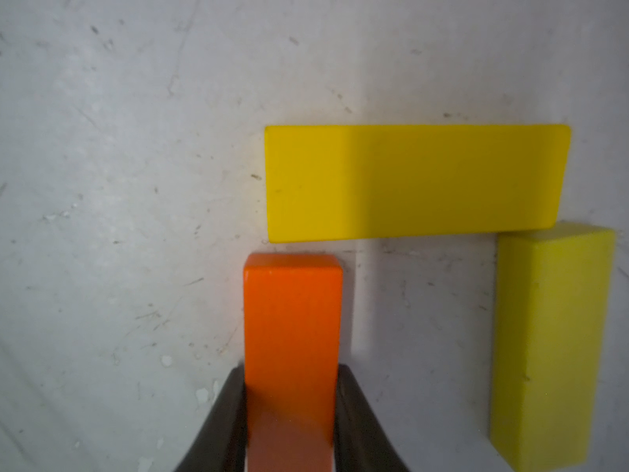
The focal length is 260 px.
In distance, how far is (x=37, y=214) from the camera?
71 mm

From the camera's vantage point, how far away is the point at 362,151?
0.244ft

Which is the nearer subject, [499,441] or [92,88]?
[92,88]

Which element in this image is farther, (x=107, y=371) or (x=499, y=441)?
(x=499, y=441)

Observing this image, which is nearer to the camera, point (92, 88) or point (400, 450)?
point (92, 88)

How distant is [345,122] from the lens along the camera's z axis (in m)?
0.09

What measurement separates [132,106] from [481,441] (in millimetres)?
182

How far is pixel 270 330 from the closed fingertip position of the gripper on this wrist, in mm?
29

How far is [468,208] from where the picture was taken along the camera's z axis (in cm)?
8.5

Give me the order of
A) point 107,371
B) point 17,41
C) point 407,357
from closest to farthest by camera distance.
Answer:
point 17,41, point 107,371, point 407,357

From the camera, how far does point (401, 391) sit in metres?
0.11

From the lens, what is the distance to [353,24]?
81 mm

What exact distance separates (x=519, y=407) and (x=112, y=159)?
16.2 centimetres

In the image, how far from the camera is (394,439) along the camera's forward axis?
11.6cm

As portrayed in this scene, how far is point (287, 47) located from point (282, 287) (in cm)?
6.6

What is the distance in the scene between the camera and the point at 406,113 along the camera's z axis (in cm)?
9.0

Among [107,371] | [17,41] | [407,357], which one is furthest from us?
[407,357]

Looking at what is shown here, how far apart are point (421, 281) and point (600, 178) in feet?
0.26

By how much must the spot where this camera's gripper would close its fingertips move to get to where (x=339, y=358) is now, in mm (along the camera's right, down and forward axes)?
(18, -6, 7)

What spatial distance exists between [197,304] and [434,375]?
97 mm

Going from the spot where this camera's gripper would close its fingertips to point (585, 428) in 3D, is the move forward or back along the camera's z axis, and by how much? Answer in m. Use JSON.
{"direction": "forward", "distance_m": 0.019}

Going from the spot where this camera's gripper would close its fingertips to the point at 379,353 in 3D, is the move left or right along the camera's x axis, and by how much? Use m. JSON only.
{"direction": "right", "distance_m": 0.034}

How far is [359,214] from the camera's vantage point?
78mm

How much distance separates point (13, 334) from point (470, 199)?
14.9 centimetres

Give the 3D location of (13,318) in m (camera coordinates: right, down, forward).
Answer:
(-0.096, 0.024, 0.075)

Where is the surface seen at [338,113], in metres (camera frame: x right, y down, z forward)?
(0.007, -0.036, 0.085)

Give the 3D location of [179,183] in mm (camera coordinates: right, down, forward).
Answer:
(-42, -15, 78)
